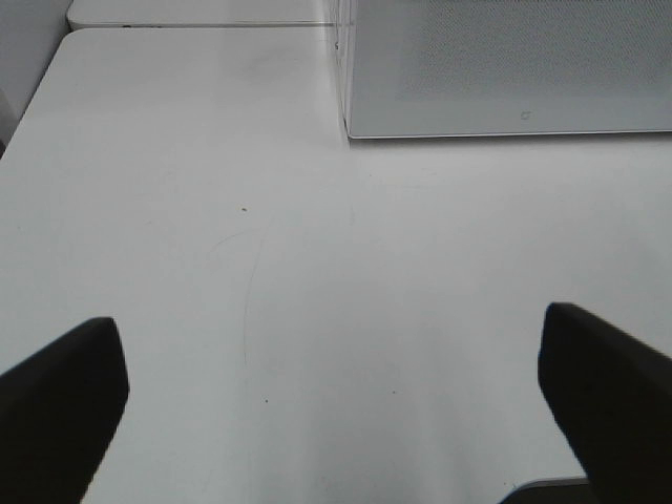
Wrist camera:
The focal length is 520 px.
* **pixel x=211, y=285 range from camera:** 0.435 m
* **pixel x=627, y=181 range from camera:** 0.520 m
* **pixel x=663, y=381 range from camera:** 0.084 m
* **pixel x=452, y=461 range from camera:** 0.345 m
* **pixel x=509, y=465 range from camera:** 0.344 m
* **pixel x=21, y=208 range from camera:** 0.490 m
